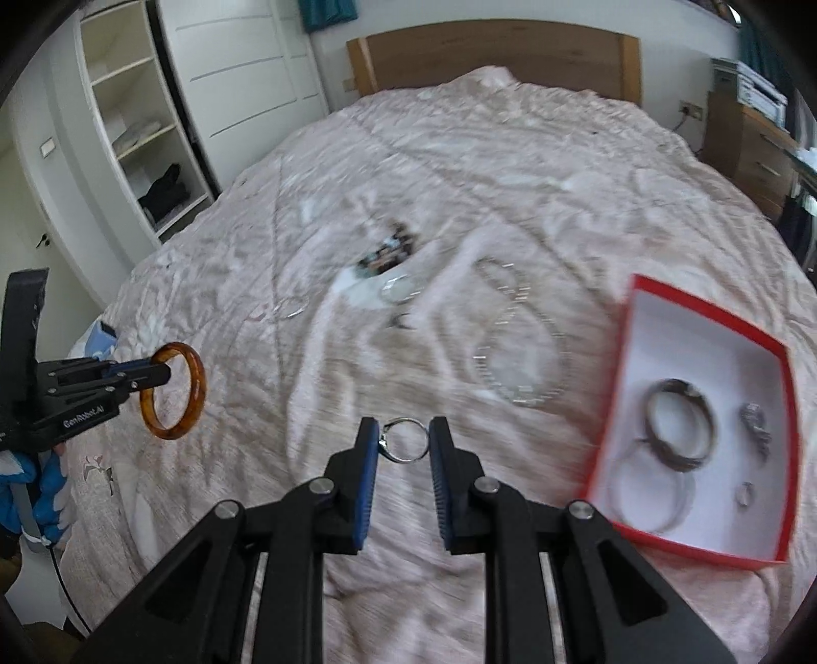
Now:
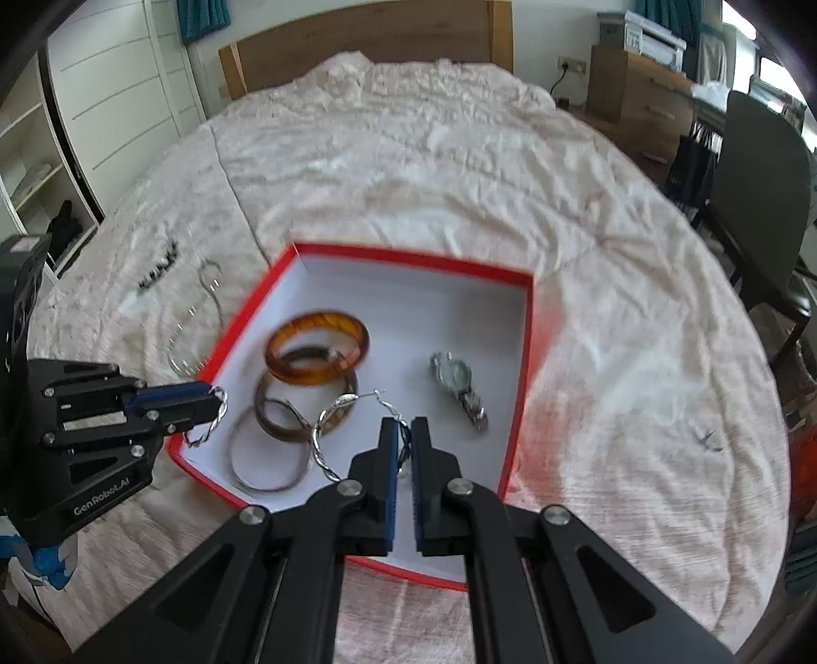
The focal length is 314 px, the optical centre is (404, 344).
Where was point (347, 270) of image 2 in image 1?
[672, 314]
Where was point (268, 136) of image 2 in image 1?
[445, 135]
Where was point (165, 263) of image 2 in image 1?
[394, 245]
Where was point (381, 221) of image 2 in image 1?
[661, 266]
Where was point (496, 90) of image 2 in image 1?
[645, 132]
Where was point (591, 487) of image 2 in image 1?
out of view
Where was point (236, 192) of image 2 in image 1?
[461, 186]
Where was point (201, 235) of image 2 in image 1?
[444, 223]
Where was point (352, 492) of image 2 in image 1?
on the gripper
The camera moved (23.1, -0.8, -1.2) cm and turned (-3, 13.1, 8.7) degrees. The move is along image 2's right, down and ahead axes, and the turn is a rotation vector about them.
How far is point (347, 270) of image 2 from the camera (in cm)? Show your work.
Same point in image 1: (672, 314)
Lens distortion: too large to triangulate
Depth by eye ≈ 26.4 cm
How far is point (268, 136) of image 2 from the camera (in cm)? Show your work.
Same point in image 1: (445, 135)
Lens distortion: too large to triangulate
Depth by eye ≈ 64.1 cm
